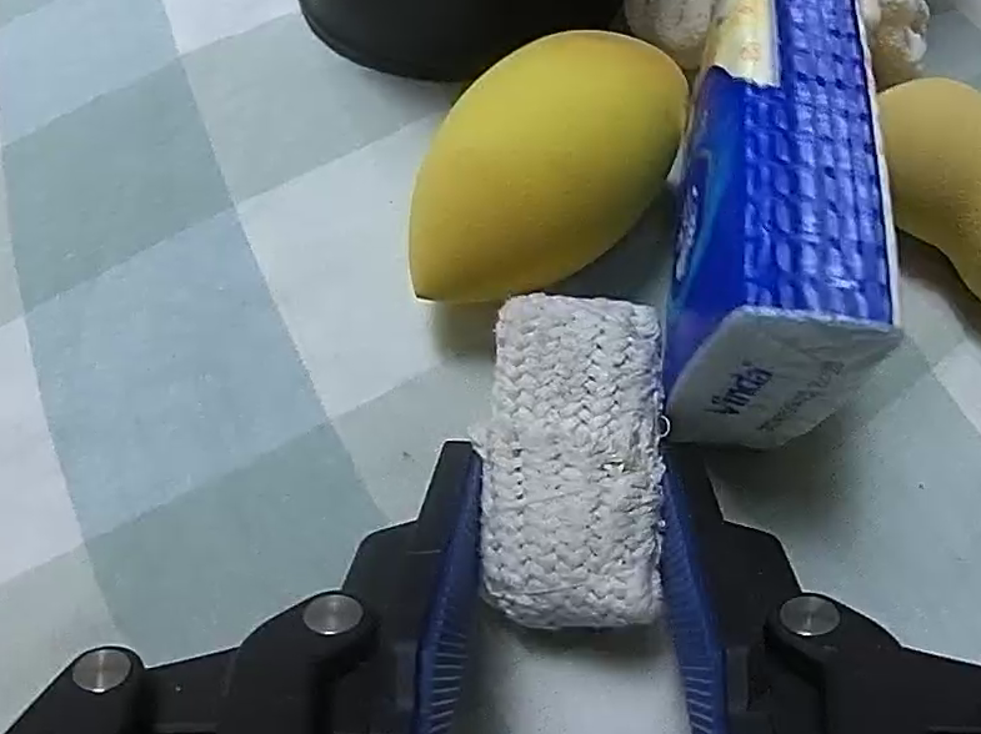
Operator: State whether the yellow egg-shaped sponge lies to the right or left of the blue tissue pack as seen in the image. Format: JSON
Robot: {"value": "left"}
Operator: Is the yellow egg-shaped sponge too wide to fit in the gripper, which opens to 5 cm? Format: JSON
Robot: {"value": false}
